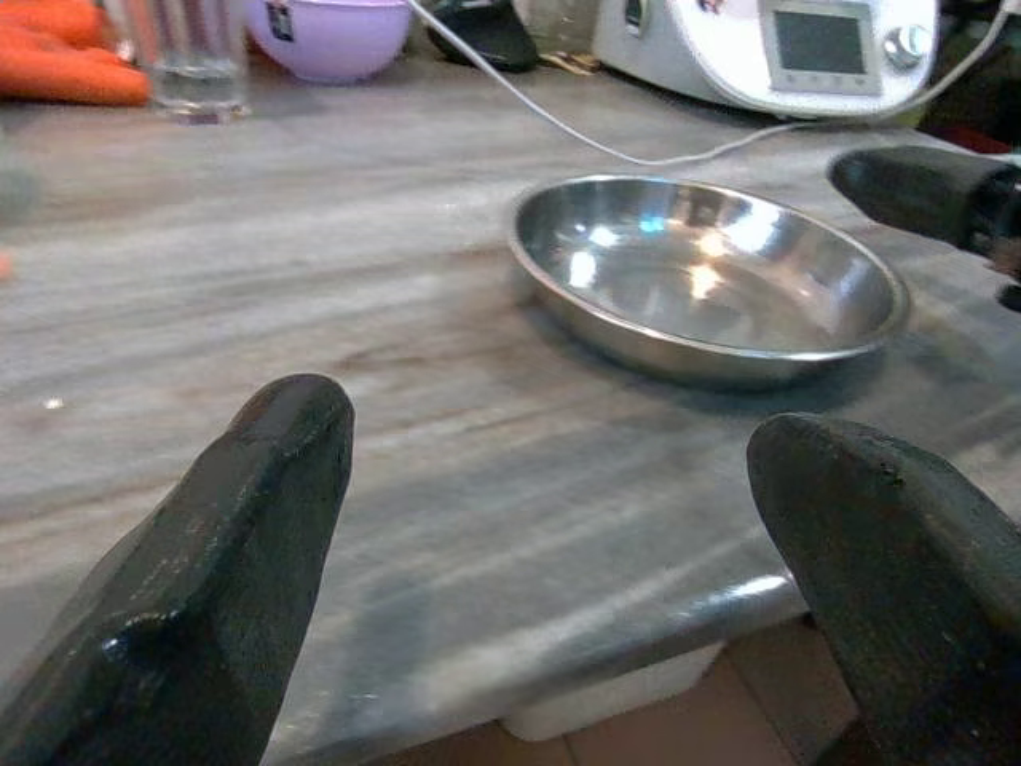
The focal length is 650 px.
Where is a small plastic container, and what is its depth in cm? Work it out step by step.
Position in the image: (331, 40)
Opposite edges: (257, 42), (402, 42)
Apparent size = 402 - 257 = 145 px
Physical size: about 11.0 cm
Depth = focal length * physical size / apparent size = 650 * 11.0 / 145 = 49.3 cm
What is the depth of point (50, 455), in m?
0.17
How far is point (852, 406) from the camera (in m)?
0.22
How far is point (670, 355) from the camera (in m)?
0.21
